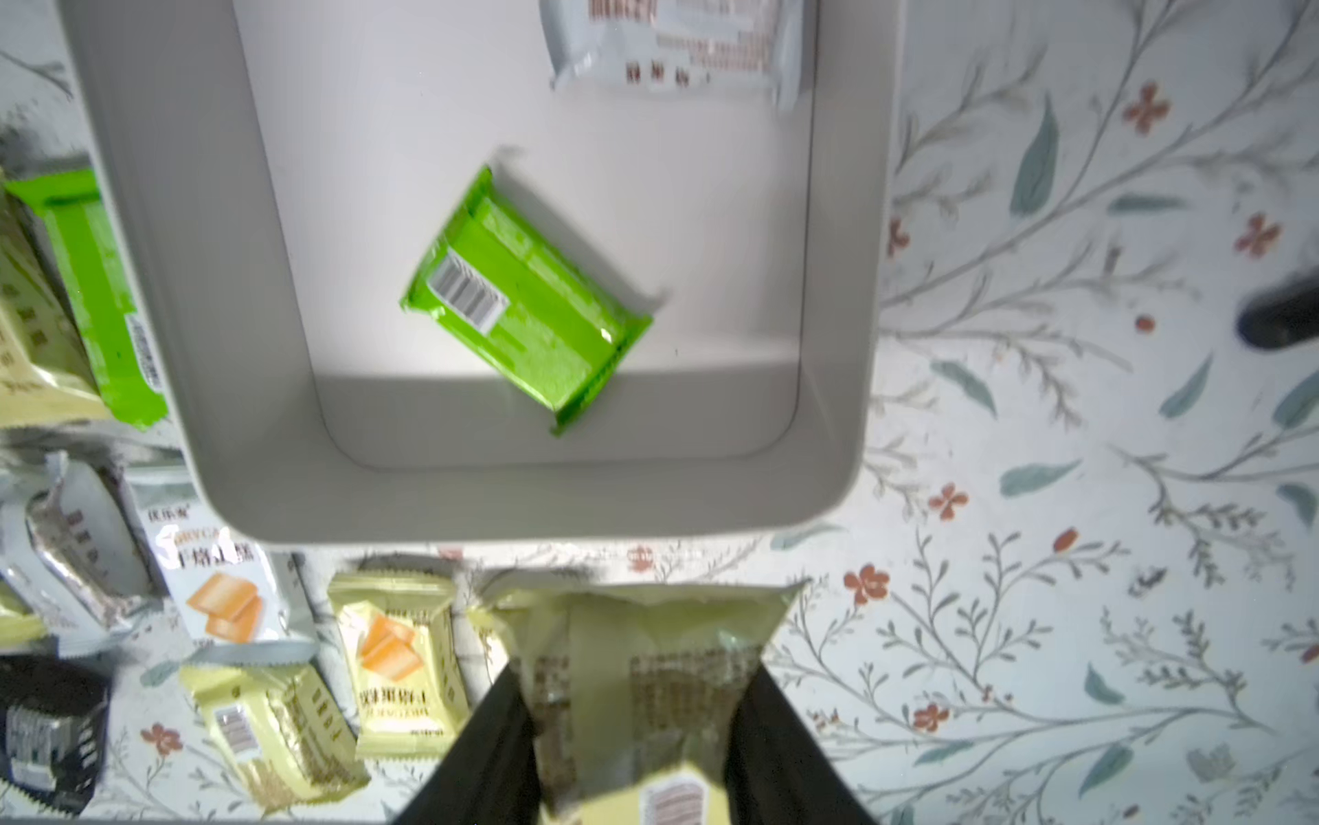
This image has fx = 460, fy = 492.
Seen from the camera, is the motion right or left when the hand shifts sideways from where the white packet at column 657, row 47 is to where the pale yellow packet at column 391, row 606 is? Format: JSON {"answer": "left"}
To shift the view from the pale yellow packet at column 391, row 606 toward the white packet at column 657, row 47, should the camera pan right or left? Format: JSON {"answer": "right"}
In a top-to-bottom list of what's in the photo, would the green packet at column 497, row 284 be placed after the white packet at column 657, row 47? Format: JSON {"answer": "yes"}
